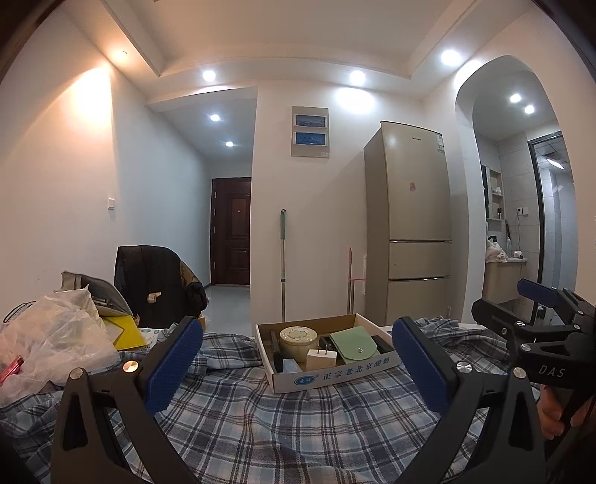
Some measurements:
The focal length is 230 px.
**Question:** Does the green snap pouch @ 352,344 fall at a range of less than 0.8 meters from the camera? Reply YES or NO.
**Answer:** YES

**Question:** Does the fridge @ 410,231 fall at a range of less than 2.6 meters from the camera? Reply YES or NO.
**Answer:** YES

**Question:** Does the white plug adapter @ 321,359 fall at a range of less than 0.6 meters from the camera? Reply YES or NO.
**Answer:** YES

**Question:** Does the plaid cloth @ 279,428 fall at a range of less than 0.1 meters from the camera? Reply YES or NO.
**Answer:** NO

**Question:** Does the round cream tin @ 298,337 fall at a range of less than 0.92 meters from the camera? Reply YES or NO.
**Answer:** YES

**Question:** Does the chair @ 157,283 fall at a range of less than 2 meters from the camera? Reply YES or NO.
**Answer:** YES

